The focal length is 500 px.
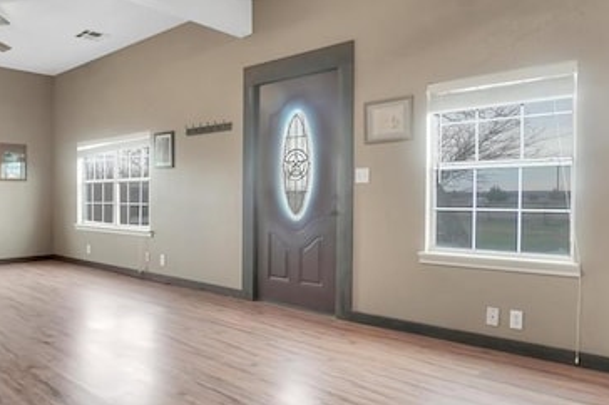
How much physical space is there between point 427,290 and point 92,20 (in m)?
4.72

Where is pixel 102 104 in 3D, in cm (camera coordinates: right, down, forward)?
(-301, -145, 710)

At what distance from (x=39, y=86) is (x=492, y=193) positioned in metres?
7.32

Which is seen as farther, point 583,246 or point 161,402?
point 583,246

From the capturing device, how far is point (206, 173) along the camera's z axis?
5.69m

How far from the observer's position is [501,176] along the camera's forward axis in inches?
149

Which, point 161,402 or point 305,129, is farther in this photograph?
point 305,129

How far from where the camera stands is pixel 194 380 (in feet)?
9.32

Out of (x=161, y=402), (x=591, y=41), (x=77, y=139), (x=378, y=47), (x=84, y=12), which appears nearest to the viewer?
(x=161, y=402)

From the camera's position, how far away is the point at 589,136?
3360mm

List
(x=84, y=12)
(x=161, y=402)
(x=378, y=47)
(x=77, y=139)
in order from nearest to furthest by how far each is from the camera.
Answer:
1. (x=161, y=402)
2. (x=378, y=47)
3. (x=84, y=12)
4. (x=77, y=139)

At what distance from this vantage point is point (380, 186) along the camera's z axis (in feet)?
14.0

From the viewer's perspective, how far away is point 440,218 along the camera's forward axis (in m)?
4.05

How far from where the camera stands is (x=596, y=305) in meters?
3.32

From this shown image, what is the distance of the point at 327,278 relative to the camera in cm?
462

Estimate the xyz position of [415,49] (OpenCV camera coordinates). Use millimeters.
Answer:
(851, -1202, 4067)

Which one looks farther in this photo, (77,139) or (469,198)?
(77,139)

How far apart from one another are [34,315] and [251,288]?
6.91 ft

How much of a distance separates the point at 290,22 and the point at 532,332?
3.39 m

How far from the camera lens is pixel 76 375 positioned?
9.25 ft

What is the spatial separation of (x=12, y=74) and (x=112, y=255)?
3456mm

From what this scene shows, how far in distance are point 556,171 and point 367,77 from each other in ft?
5.36

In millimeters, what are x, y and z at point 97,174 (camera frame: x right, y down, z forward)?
(-3217, -424, 7368)
